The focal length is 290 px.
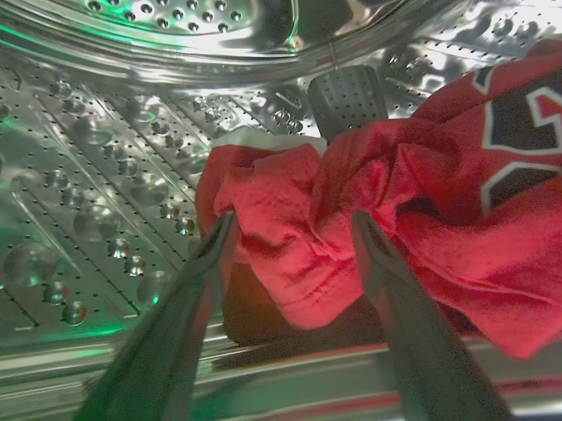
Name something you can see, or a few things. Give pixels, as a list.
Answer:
- clothes [454,221]
- washing machine [74,145]

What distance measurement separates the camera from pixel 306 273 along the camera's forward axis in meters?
0.123

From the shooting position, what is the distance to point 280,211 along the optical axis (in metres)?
0.121

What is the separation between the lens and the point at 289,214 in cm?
12.1

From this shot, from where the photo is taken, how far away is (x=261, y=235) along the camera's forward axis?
12.4 centimetres

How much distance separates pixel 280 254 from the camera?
0.123 m
